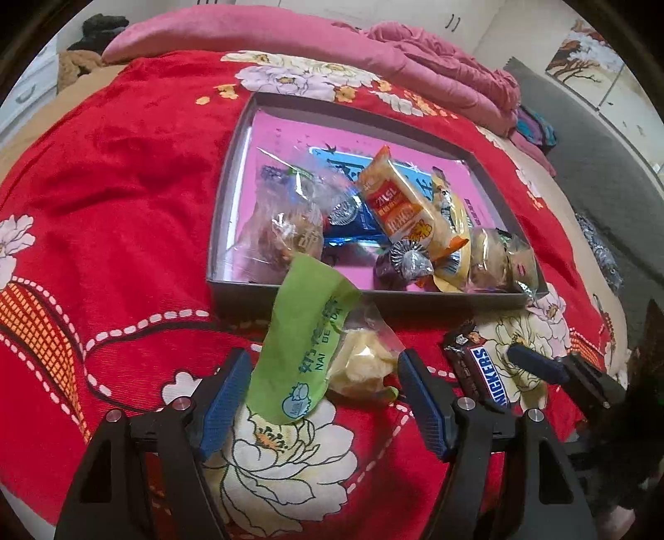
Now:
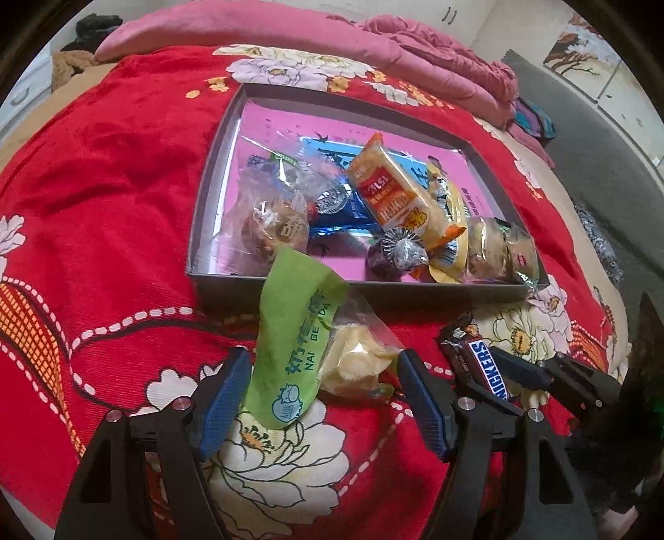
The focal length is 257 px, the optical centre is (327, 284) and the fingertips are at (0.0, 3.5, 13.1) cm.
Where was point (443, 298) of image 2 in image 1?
[445, 306]
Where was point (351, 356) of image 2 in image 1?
[359, 358]
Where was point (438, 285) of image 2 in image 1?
[441, 294]
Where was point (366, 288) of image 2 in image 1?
[375, 296]
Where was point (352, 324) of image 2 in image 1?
[361, 329]
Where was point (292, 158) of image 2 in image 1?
[307, 172]
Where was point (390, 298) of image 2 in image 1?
[395, 305]
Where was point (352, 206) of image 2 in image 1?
[362, 218]
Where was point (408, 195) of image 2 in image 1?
[414, 207]
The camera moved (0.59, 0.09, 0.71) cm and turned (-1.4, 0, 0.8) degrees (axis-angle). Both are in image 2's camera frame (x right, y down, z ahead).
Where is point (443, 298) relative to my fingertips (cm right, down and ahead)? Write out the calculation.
In image 1: (445, 306)
Lens distortion: small
Without the rotation = (445, 306) rotated by (1.4, 0, -0.8) degrees = (445, 298)
Disparity in x = 445 - 443 = 2 px, too small to triangulate
Estimated depth ≈ 15.0 cm
Right of the camera ≈ 7.3 cm
Down from the camera ≈ 0.9 cm
Offset = (right, down, depth) - fingertips = (7.3, 0.9, 15.0) - (0.0, 3.5, 13.1) = (7.3, -2.6, 1.9) cm
Would the fingertips close on that exact spot? no
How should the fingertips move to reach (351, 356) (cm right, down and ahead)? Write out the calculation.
In image 1: (359, 358)
Lens distortion: small
Without the rotation = (359, 358) rotated by (1.4, 0, -0.8) degrees = (360, 351)
Disparity in x = 360 - 351 = 9 px, too small to triangulate
Estimated depth ≈ 10.5 cm
Right of the camera = (x - centre x) · depth / focal length = (351 - 327) · 10.5 / 257 = 1.0 cm
Down from the camera = (y - centre y) · depth / focal length = (356 - 284) · 10.5 / 257 = 2.9 cm
Offset = (right, down, depth) - fingertips = (1.0, 2.9, 10.5) - (0.0, 3.5, 13.1) = (1.0, -0.6, -2.6) cm
Would the fingertips close on that exact spot? maybe
